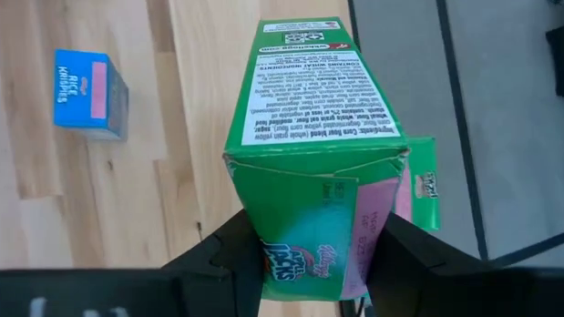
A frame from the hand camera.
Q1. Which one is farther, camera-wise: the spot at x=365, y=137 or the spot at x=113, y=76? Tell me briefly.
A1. The spot at x=113, y=76, I'd say.

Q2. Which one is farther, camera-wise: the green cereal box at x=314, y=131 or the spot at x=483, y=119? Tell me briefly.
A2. The spot at x=483, y=119, I'd say.

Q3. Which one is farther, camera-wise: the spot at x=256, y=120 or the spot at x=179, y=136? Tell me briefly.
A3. The spot at x=179, y=136, I'd say.

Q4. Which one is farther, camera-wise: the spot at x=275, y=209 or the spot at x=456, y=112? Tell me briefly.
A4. The spot at x=456, y=112, I'd say.

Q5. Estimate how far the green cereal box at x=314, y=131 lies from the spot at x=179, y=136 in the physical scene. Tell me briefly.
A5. I'd say 15 inches.

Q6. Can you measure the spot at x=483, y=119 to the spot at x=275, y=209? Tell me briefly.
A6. Estimated: 83 inches.

